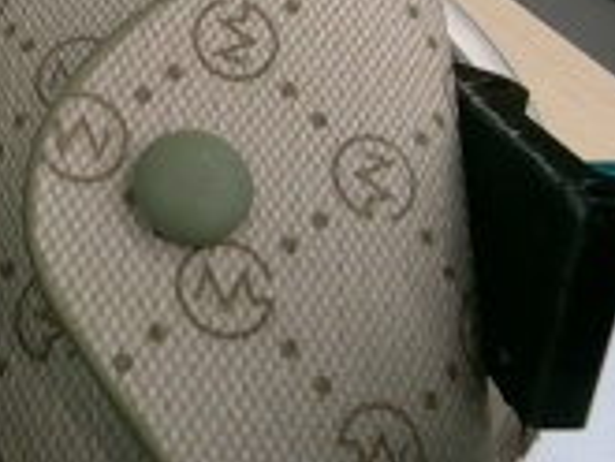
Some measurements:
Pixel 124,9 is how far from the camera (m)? 0.086
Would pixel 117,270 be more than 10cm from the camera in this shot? no
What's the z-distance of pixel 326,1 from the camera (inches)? 3.5
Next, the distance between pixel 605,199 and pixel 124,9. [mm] 51
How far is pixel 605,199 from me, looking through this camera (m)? 0.081
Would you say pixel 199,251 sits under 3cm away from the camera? no
